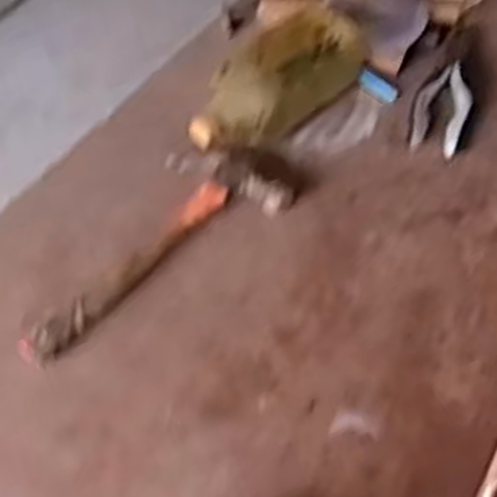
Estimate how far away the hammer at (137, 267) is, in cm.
87.5
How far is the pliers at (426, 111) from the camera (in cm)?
96.6
